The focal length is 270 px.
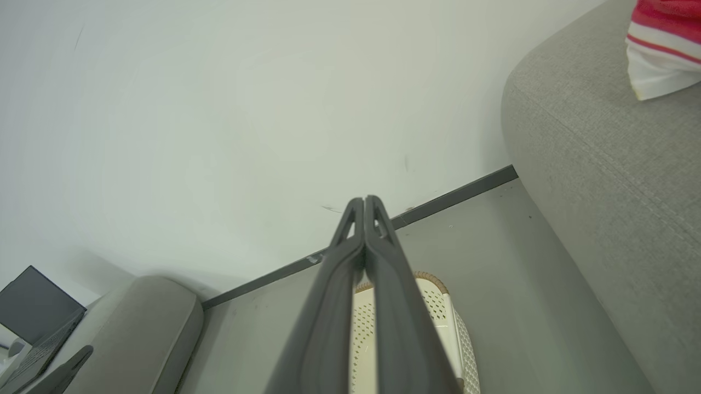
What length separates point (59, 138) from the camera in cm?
66.9

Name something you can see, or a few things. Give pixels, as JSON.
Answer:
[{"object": "laptop", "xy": [33, 306]}]

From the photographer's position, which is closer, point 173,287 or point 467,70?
point 467,70

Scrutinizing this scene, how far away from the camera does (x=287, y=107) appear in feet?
1.888

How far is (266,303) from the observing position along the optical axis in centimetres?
93.9

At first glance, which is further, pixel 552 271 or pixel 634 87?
pixel 552 271

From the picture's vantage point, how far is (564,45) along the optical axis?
1.017 ft

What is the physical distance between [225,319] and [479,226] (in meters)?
0.959

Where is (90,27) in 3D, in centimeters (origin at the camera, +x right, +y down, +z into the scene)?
(-49.8, -32.6, 48.9)

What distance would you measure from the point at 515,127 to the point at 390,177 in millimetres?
329

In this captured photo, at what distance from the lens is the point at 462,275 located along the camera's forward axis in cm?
57.5

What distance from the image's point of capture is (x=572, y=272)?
1.485ft

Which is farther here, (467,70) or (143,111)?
(143,111)

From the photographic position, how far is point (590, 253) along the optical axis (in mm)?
252

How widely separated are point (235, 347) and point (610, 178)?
1.027m

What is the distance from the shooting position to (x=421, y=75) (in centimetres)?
51.1

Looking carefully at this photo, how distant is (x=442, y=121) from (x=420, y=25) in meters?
0.189

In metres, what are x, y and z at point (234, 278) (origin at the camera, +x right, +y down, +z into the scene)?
(-0.437, 0.317, 1.031)
